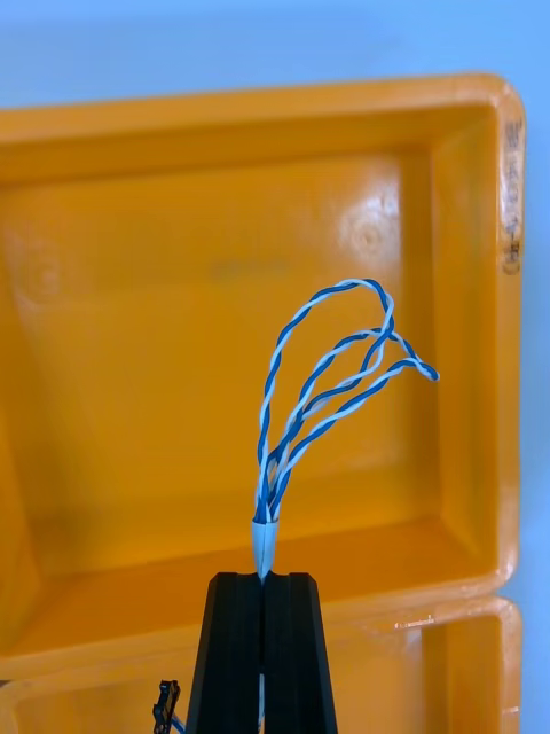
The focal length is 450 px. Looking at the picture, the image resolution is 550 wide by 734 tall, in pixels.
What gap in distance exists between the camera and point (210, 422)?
31.5cm

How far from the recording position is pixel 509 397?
271 millimetres

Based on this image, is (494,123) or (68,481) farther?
(68,481)

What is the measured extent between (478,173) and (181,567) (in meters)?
0.32

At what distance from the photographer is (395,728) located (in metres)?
0.39

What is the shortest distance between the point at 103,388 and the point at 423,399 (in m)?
0.23

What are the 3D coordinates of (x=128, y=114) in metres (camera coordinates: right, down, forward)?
(-0.067, -0.124, 0.221)

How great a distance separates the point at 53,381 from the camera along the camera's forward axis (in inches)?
11.76

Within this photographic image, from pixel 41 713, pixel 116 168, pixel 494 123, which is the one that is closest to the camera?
pixel 494 123

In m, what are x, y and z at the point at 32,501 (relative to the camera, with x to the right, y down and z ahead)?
(-0.162, 0.094, 0.313)

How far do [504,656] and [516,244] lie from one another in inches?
10.62

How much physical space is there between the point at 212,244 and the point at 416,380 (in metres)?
0.17

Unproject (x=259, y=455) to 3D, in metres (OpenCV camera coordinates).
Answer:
(-0.004, 0.061, 0.311)

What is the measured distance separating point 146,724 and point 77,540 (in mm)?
170

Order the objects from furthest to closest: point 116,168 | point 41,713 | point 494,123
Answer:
point 41,713
point 116,168
point 494,123

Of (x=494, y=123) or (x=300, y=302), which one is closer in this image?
(x=494, y=123)

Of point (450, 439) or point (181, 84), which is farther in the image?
point (450, 439)

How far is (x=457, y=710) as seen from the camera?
0.37 m

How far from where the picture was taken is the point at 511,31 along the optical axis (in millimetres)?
287

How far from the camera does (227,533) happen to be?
333 millimetres

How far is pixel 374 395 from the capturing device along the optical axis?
324mm

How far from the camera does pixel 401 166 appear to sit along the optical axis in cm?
29.6

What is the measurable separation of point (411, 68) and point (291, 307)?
6.69 inches
